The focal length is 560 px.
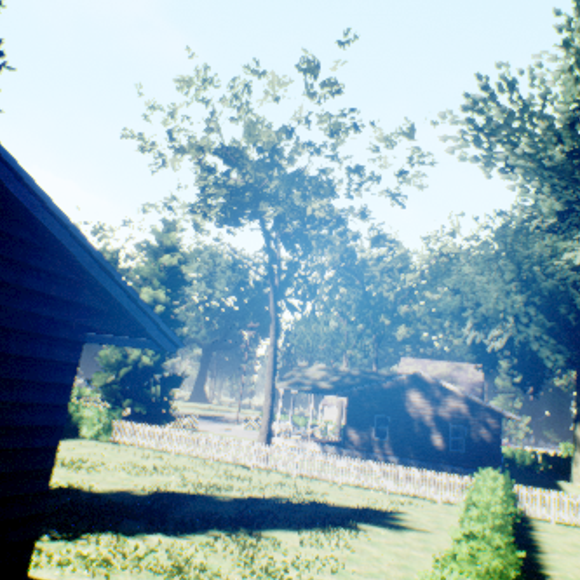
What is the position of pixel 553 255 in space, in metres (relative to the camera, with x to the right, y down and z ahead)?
(16.87, -2.44, 35.41)

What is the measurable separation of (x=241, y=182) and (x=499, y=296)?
22.2m

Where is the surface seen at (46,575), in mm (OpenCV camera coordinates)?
(-4907, 5615, 12350)

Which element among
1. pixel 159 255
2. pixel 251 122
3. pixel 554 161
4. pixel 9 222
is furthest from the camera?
pixel 159 255

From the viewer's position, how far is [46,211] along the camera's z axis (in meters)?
5.58

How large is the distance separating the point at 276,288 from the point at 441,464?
1572 centimetres

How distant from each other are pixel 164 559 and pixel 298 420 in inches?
2108

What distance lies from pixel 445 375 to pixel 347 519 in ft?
198

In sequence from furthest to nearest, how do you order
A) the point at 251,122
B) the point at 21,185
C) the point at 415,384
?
1. the point at 415,384
2. the point at 251,122
3. the point at 21,185

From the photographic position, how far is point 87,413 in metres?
36.3

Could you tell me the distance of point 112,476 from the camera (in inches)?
966

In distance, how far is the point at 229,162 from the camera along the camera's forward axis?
101 feet

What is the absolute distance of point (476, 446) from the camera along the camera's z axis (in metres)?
37.3

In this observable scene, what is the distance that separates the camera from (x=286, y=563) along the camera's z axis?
50.4 ft

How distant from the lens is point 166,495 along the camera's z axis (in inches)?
867

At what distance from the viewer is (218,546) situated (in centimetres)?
1616

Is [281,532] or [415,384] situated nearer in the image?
[281,532]

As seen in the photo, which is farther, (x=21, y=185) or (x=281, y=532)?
(x=281, y=532)

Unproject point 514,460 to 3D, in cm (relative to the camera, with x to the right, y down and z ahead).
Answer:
(2261, 1657, 5865)

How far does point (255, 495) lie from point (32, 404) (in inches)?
752

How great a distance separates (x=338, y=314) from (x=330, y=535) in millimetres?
49577

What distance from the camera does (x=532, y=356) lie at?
43.4 m

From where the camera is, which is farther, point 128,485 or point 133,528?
point 128,485
